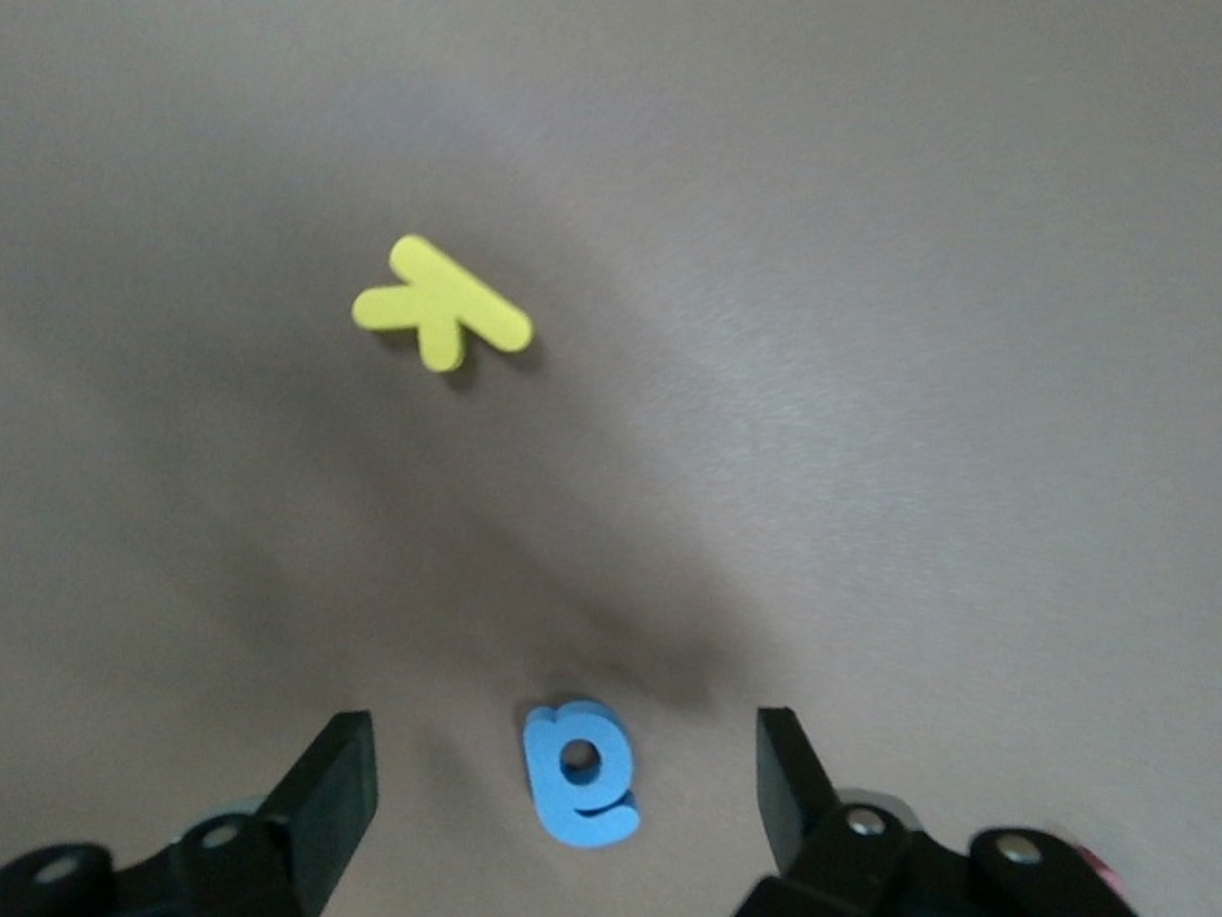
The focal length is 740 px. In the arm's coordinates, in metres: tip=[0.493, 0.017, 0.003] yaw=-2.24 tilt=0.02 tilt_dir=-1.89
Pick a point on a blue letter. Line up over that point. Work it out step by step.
Blue letter: at (579, 770)
Spot straight below the gripper: (566, 724)
Error right in the picture ≈ 0.003 m
Error up in the picture ≈ -0.015 m
Picture right, in the arm's axes = (cos(yaw), sin(yaw)) = (cos(-2.24), sin(-2.24)) = (-0.620, -0.784)
Picture up, in the arm's axes = (-sin(yaw), cos(yaw)) = (0.784, -0.620)
Move = error right × picture right + error up × picture up = 0.003 × (-0.620, -0.784) + (-0.015) × (0.784, -0.620) = (-0.014, 0.007) m
New position = tip + move = (0.493, 0.017) + (-0.014, 0.007) = (0.479, 0.024) m
Length of the move = √((-0.014)² + 0.007²) = 0.016 m
Lined up before moving (within 0.02 m)? 0.016 < 0.02, so yes
